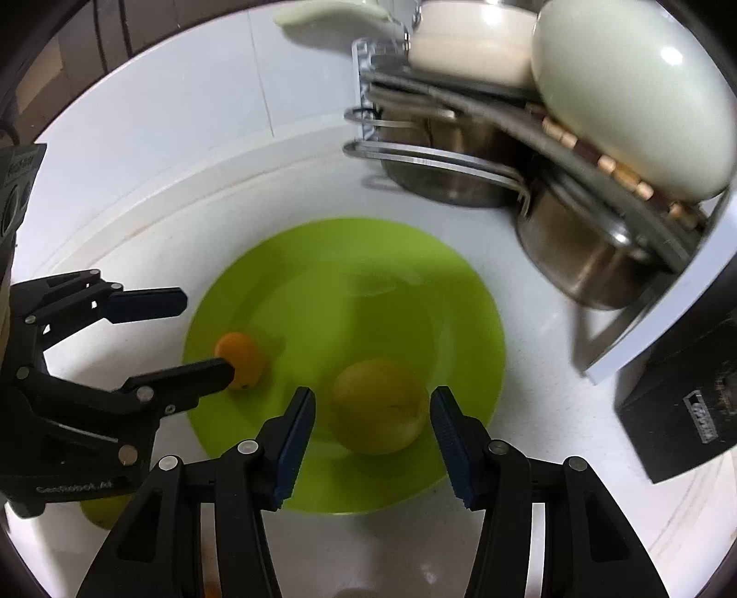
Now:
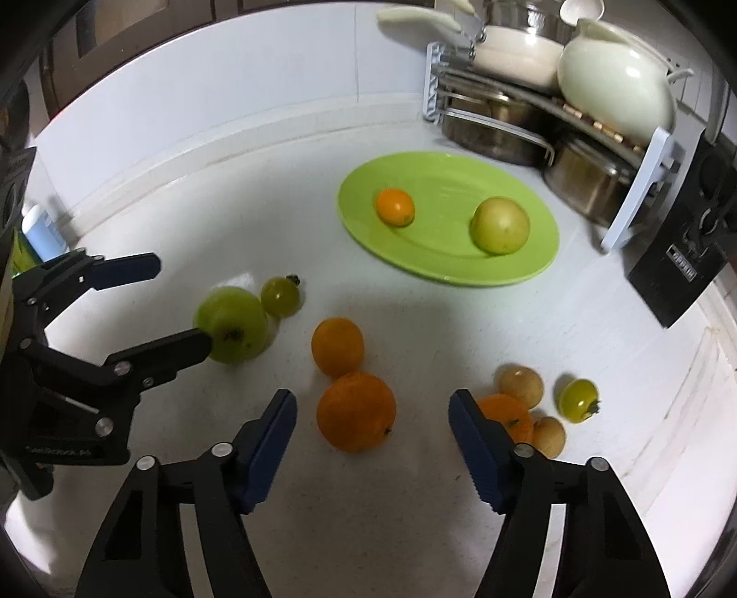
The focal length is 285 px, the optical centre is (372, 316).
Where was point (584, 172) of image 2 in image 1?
[574, 237]
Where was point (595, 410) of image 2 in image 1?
out of view
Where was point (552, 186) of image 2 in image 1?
[527, 249]
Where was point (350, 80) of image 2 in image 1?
[258, 111]
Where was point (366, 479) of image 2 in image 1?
out of view
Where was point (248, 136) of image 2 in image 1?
[153, 203]
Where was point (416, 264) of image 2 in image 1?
hidden
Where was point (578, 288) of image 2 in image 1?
hidden
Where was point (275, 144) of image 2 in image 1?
[183, 207]
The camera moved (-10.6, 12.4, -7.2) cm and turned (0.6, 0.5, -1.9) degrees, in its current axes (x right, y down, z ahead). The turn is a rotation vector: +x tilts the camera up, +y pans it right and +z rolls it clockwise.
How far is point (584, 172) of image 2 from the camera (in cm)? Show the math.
In image 1: (574, 237)
Lens distortion: too large to triangulate
Estimated depth ≈ 24.4 cm
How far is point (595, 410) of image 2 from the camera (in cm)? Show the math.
In image 1: out of view, so can't triangulate
Estimated depth ≈ 13.0 cm
